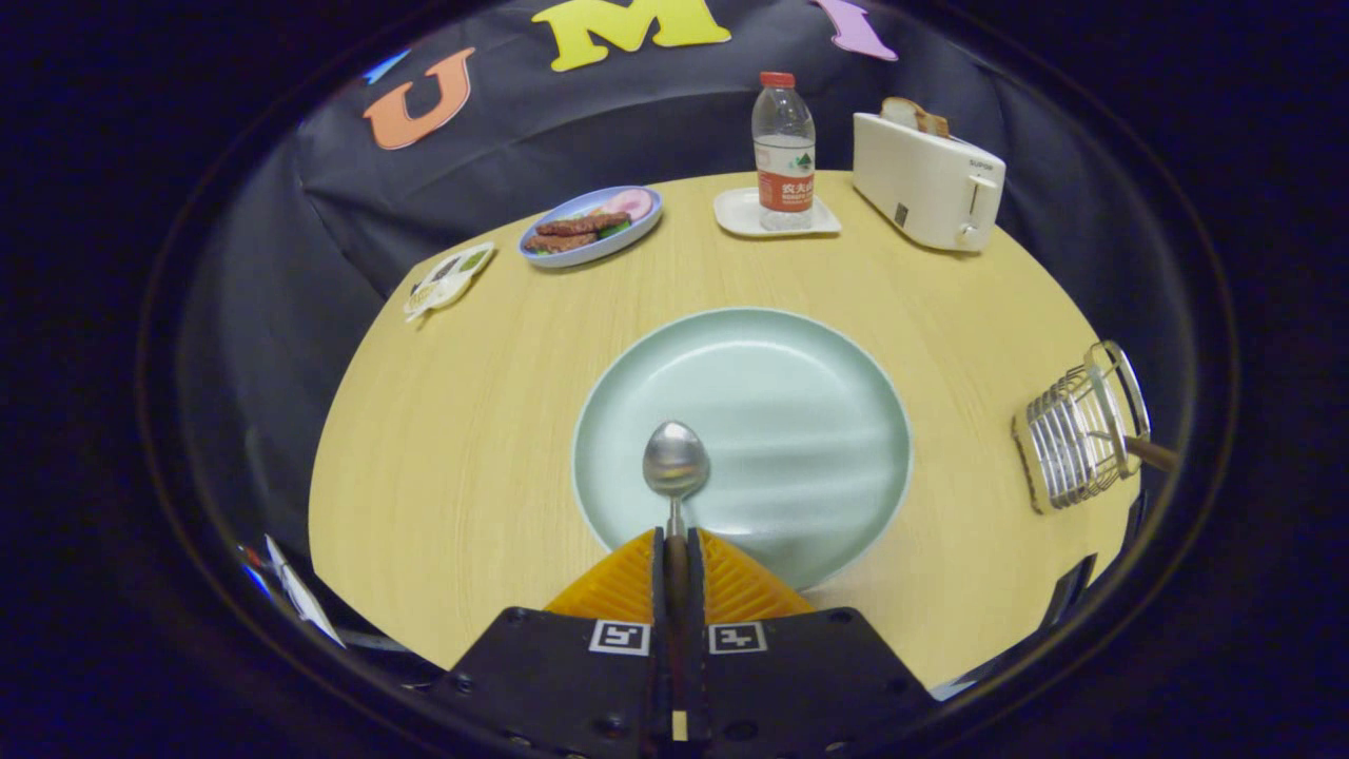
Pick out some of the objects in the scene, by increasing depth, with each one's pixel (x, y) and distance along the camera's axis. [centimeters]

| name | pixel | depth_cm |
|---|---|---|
| light green plate | [806, 439] | 20.8 |
| brown sausage | [595, 222] | 37.7 |
| white square plate | [738, 211] | 38.8 |
| blue oval plate | [584, 203] | 45.4 |

